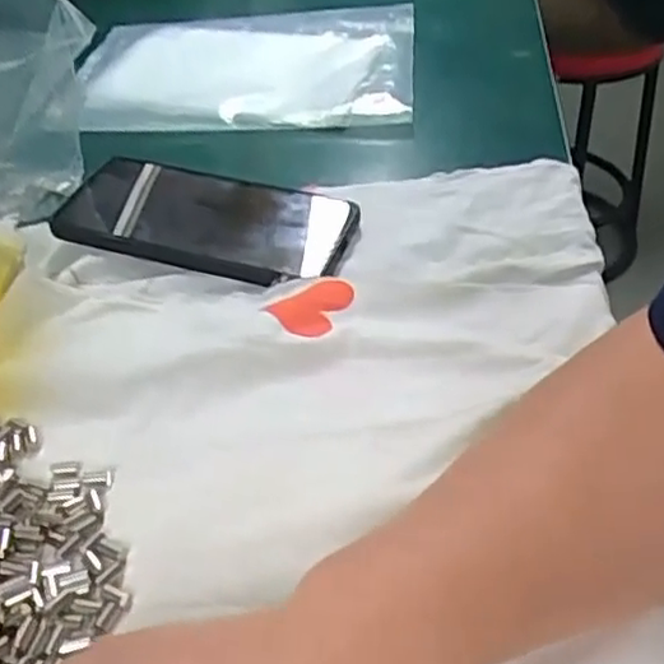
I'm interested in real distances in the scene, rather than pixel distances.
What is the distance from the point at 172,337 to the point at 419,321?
0.120m

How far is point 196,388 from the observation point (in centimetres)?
37.7

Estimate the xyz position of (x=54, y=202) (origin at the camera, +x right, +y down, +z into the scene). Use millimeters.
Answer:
(-171, -80, 514)

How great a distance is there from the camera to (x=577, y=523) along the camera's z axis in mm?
251

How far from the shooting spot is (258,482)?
0.339 meters

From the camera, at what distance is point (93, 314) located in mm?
423

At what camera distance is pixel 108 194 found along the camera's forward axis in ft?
1.622

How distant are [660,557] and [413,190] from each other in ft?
0.960

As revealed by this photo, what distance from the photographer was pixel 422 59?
0.625 metres

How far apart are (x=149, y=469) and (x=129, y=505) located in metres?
0.019

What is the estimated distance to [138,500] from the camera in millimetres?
336

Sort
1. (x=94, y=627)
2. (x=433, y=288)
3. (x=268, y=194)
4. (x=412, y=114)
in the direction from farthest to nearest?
(x=412, y=114)
(x=268, y=194)
(x=433, y=288)
(x=94, y=627)

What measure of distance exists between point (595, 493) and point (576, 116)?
4.350 feet

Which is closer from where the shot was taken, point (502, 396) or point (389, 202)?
point (502, 396)

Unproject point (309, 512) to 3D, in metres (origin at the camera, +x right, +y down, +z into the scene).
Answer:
(-0.009, 0.071, 0.324)

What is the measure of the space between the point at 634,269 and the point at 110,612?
149.8cm

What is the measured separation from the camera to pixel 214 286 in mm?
439

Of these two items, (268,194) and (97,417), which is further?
(268,194)

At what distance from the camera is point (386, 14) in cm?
67.2

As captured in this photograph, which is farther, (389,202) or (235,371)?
(389,202)

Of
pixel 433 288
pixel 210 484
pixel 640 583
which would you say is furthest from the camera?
pixel 433 288

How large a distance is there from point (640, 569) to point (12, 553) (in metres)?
0.223

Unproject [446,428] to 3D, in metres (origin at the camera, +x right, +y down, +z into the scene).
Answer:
(0.049, 0.041, 0.353)
